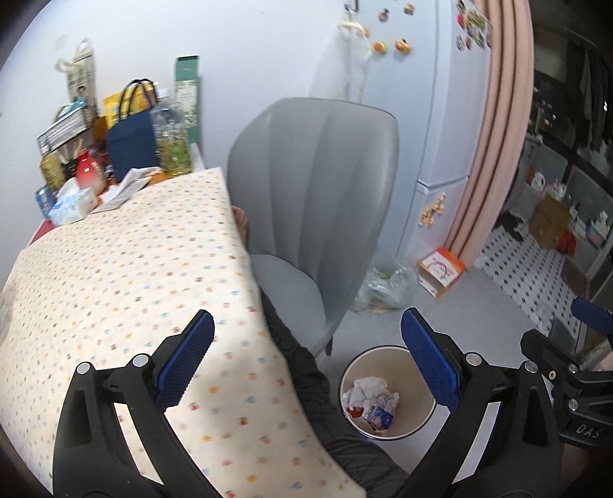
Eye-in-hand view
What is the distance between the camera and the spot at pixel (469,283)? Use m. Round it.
The spot at pixel (469,283) sits about 1.18 meters away.
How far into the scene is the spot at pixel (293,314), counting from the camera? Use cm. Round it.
The spot at pixel (293,314) sits about 58 centimeters away.
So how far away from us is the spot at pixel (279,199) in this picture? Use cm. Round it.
The depth is 64 centimeters.
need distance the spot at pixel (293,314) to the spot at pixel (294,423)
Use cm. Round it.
~42 centimeters
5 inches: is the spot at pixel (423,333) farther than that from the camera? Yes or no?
no
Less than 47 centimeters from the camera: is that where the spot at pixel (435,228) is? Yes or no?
no
